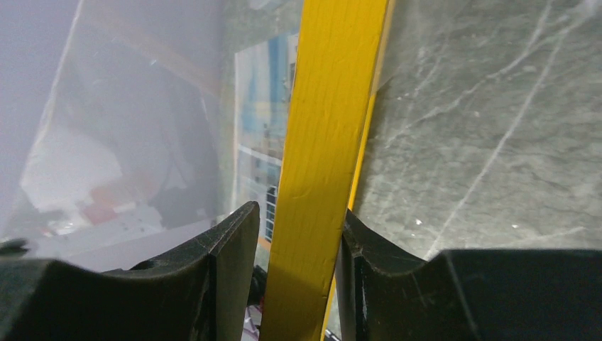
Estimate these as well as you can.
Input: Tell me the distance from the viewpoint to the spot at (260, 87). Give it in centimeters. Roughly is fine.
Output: 62 centimeters.
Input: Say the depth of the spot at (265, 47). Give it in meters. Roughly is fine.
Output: 0.60 meters.
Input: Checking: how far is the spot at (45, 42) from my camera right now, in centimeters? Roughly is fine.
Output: 61 centimeters.
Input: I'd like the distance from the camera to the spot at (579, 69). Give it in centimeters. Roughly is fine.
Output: 23 centimeters.
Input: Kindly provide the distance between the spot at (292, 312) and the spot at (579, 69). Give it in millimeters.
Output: 279 millimeters.
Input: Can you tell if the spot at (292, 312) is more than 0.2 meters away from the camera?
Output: No.
